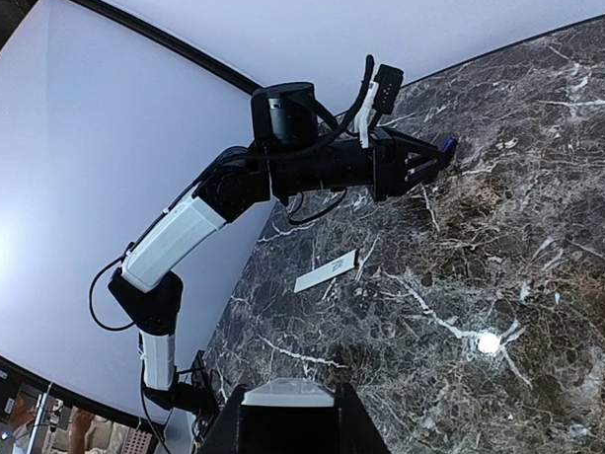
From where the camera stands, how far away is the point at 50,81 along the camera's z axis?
668mm

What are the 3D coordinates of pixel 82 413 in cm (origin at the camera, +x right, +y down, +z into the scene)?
(-72.4, 61.8, 83.6)

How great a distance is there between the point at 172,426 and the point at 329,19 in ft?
3.418

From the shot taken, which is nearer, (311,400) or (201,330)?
(311,400)

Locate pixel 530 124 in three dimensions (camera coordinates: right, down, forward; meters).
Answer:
(0.241, -0.107, 0.291)

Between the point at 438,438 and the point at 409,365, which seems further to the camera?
the point at 409,365

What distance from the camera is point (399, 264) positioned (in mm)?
385

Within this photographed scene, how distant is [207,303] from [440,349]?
69.7 cm

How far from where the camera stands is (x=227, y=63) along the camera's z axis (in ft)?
2.737

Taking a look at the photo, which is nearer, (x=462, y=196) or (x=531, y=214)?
(x=531, y=214)

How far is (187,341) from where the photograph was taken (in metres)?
0.845

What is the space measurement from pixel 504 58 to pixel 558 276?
1.011 feet

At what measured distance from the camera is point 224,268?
0.870m

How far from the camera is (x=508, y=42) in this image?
383 mm

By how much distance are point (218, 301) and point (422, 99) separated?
68.9 cm

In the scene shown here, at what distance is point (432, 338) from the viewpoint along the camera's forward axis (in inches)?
11.54

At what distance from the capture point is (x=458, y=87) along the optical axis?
42.7 centimetres

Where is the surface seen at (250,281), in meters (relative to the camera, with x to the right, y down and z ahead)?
(-0.122, 0.128, 0.777)

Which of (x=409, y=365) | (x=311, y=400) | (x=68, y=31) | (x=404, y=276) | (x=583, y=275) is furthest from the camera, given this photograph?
(x=68, y=31)

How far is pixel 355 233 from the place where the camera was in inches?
19.50

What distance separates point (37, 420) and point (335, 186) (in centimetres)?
116.3

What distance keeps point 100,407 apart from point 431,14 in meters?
1.171

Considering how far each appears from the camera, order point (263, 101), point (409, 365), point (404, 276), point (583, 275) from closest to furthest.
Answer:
1. point (583, 275)
2. point (409, 365)
3. point (263, 101)
4. point (404, 276)
